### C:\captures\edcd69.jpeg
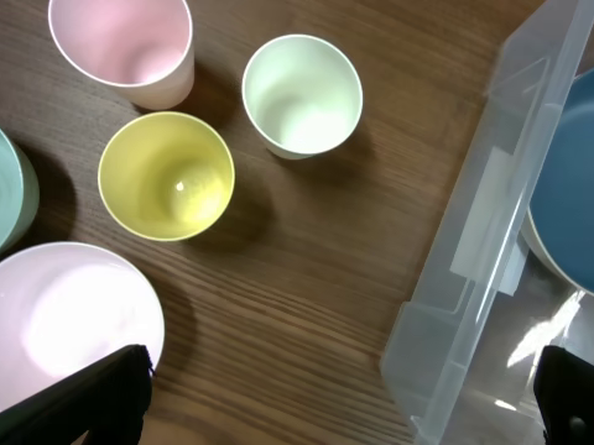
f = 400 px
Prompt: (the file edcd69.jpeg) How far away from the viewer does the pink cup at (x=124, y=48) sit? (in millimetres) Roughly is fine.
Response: 304 mm.

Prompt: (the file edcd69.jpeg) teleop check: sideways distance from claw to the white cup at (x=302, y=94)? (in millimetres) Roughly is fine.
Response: 35 mm to the left.

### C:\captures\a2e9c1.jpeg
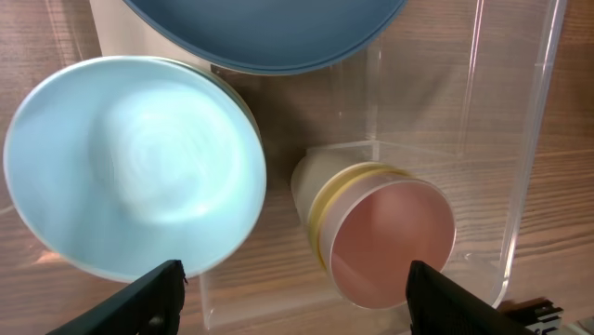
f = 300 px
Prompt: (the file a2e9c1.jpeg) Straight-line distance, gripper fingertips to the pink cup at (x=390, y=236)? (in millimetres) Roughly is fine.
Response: 92 mm.

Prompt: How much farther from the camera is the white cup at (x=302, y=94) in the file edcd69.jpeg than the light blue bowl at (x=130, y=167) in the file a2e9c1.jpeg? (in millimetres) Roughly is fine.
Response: 123 mm.

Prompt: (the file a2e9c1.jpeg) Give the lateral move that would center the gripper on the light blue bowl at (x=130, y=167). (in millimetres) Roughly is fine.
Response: 114 mm to the left.

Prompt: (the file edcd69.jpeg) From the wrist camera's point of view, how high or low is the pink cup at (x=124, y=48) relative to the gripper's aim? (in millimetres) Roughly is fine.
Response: 58 mm up.

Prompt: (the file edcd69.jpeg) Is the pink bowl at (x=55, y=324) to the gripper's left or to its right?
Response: Left.

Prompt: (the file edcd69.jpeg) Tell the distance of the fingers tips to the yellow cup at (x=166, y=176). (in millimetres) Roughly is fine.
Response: 265 mm.

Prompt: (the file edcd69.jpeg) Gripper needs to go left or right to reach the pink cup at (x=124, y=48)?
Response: Left.

